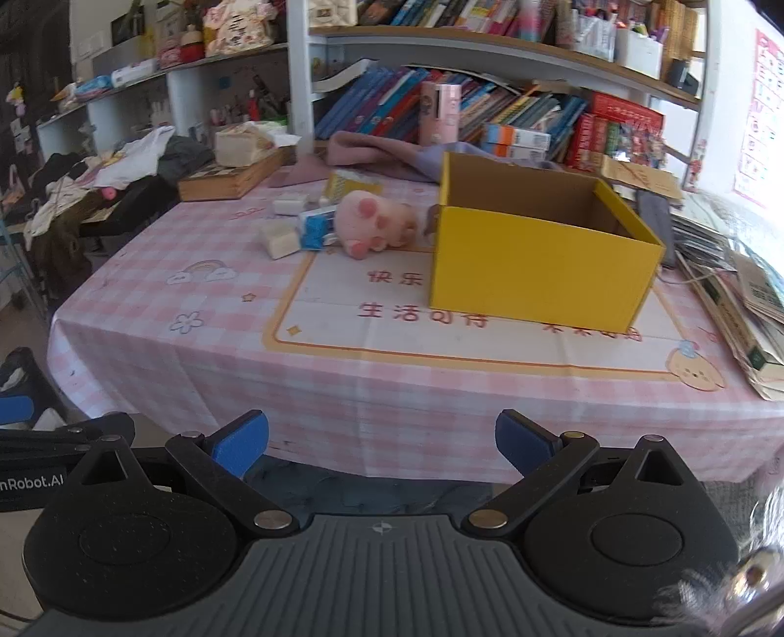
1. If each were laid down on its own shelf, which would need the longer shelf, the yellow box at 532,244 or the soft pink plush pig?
the yellow box
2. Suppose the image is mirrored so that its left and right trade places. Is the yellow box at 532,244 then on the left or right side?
left
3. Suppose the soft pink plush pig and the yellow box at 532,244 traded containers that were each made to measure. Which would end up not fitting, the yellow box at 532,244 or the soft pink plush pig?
the yellow box
